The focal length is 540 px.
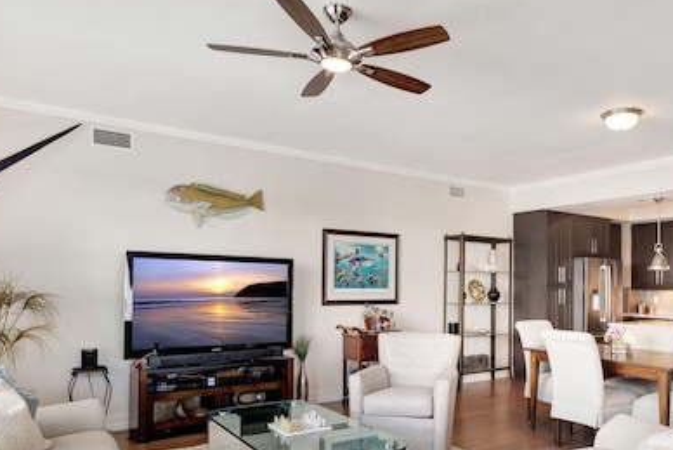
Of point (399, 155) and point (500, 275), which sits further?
point (500, 275)

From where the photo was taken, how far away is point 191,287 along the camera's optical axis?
5096 millimetres

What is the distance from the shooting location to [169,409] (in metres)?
4.75

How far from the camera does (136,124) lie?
512 centimetres

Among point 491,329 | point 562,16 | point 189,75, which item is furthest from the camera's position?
point 491,329

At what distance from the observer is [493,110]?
416cm

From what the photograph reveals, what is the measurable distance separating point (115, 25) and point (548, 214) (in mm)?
5405

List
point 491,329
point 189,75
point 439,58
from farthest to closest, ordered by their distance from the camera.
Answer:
point 491,329
point 189,75
point 439,58

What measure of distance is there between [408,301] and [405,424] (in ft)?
8.58

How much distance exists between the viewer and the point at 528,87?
11.9 ft

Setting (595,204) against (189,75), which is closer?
(189,75)

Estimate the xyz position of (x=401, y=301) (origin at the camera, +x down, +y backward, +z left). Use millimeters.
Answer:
(913, -6328, -792)

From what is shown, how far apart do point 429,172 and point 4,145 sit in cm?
410

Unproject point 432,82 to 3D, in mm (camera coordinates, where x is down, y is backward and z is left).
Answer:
(-963, -3704, -672)

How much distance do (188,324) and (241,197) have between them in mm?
1307

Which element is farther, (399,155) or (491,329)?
(491,329)

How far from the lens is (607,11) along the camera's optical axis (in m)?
2.59

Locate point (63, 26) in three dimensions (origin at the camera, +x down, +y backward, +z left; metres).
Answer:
(-1.06, -3.30, 1.45)

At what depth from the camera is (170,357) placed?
477 cm

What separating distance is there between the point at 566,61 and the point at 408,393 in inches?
101

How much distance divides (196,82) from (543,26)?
237 cm

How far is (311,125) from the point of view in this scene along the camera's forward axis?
4870mm

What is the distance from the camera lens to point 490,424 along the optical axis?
463 centimetres
